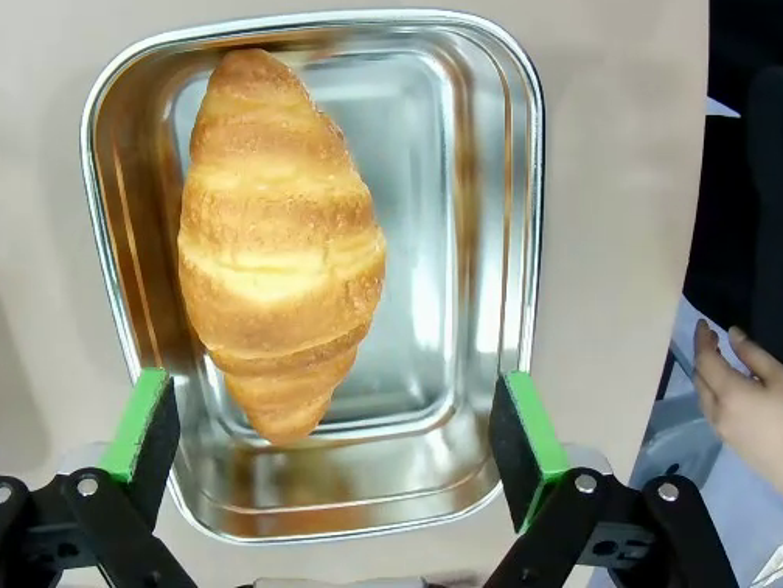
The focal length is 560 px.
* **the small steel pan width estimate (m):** 0.130
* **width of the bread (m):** 0.065
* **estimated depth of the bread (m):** 0.160
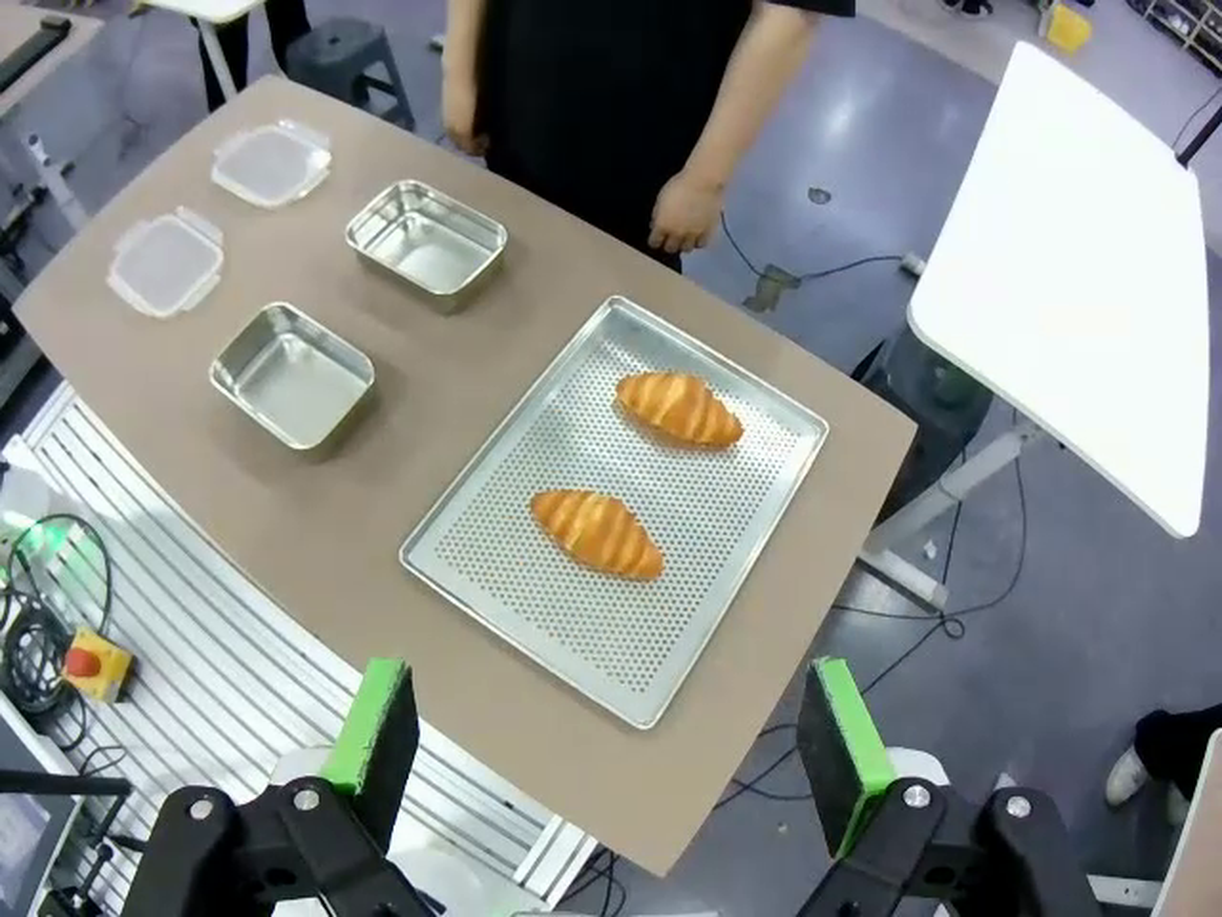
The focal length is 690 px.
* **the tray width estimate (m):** 0.308
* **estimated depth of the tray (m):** 0.676
